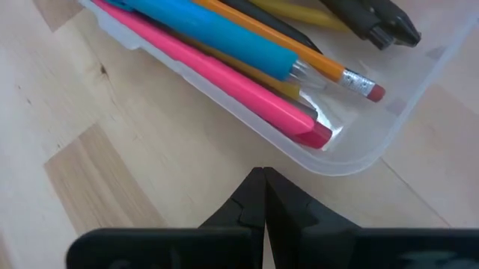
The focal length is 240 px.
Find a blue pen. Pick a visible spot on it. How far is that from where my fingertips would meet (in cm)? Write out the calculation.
Where the fingertips would meet: pixel (264, 178), depth: about 10.9 cm
Blue pen: pixel (193, 21), depth: about 9.8 cm
Forward = object depth - fingertip depth = 9.8 - 10.9 = -1.1 cm
Right of the fingertips: about -3.0 cm
Down from the fingertips: about -6.6 cm
Total distance = sqrt(forward^2 + right^2 + down^2) = sqrt((-1.1)^2 + (-3.0)^2 + (-6.6)^2) = 7.3 cm
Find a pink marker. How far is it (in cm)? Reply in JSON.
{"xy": [285, 116], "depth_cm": 9.5}
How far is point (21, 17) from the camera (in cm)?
15.0
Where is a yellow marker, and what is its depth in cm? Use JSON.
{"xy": [315, 17], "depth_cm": 11.1}
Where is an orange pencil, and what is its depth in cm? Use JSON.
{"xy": [346, 78], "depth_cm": 9.7}
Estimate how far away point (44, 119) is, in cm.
13.1
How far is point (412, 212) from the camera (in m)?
0.09
